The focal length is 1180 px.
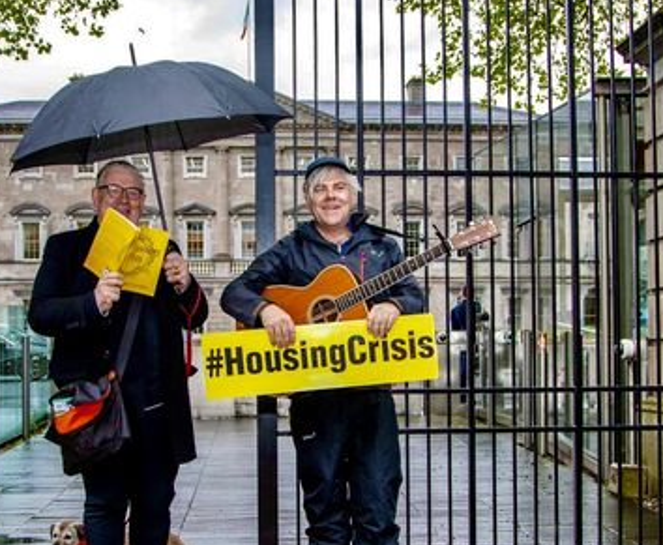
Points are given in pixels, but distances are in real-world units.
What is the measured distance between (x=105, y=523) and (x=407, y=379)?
1532mm

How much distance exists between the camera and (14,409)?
58.4 ft

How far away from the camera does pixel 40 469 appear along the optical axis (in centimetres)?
1424

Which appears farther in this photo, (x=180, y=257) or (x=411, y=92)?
(x=411, y=92)

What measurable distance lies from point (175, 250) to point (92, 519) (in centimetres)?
129

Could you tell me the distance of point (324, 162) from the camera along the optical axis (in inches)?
219

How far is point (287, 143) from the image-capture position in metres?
21.9

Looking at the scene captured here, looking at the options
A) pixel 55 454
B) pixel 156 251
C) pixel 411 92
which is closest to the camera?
pixel 156 251

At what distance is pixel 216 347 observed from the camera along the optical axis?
5583mm

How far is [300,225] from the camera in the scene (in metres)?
5.63

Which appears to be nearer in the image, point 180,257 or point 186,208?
point 180,257

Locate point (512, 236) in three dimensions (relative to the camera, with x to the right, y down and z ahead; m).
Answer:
(1.07, -0.21, 7.06)

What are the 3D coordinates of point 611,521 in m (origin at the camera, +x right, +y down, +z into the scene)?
(2.18, 1.94, 9.18)

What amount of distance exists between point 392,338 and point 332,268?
0.43 meters

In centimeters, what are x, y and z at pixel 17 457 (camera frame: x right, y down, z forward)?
(-424, 250, 1576)

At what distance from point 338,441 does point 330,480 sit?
187 millimetres

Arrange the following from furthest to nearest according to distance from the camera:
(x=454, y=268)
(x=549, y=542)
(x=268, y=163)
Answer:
(x=454, y=268), (x=549, y=542), (x=268, y=163)

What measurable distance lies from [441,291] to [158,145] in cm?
2875

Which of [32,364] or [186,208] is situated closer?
[32,364]

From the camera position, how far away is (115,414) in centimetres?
509

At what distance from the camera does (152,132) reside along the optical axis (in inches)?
236

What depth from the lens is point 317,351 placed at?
17.7 ft

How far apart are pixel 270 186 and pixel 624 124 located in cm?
616
